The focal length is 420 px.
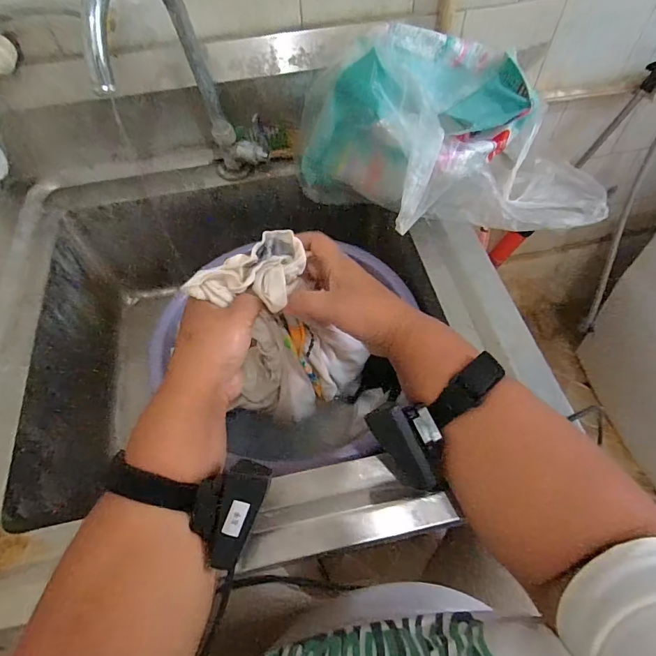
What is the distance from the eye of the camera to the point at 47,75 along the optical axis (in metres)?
0.517

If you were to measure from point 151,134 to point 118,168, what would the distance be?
67 millimetres

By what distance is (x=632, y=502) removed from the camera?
0.898ft

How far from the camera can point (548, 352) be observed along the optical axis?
125.6 centimetres

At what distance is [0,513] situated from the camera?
365 millimetres

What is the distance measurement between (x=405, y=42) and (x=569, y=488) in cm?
44.8

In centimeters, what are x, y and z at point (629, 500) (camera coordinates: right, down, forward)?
(19.6, 11.2, 27.5)

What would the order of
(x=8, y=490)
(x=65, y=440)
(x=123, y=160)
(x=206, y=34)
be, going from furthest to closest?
1. (x=123, y=160)
2. (x=206, y=34)
3. (x=65, y=440)
4. (x=8, y=490)

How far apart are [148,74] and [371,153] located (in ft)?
1.001

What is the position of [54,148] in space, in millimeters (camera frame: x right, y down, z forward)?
(-361, -236, 555)

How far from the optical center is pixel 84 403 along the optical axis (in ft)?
1.657

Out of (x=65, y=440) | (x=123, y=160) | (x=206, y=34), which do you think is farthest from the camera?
(x=123, y=160)

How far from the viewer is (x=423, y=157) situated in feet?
1.424

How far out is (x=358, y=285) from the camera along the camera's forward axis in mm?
349

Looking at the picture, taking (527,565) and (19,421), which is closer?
(527,565)

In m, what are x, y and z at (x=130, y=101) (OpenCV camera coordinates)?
(-0.254, -0.292, 0.542)

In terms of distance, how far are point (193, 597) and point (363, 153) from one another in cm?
47.4

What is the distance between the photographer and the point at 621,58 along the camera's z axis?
25.87 inches

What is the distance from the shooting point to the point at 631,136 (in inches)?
30.99

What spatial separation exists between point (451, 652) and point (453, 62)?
0.563 m

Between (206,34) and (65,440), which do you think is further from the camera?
(206,34)

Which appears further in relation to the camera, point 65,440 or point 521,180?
point 521,180

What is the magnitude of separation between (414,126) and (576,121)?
500 millimetres
